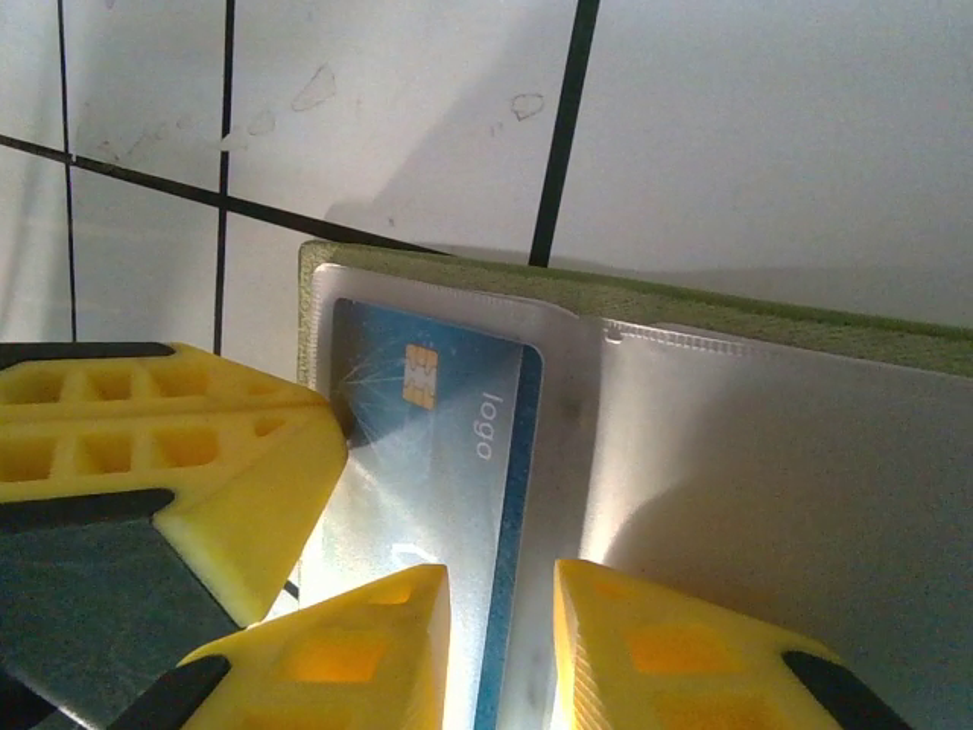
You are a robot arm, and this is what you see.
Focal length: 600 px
(1) For this frame, decide whether the end effector is aligned with the blue credit card to within 1 cm. Format: JSON
Solution: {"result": false}
(2) How far does the TCP still need to travel forward to reach the level of the blue credit card (cm)? Format: JSON
Solution: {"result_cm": 2.9}
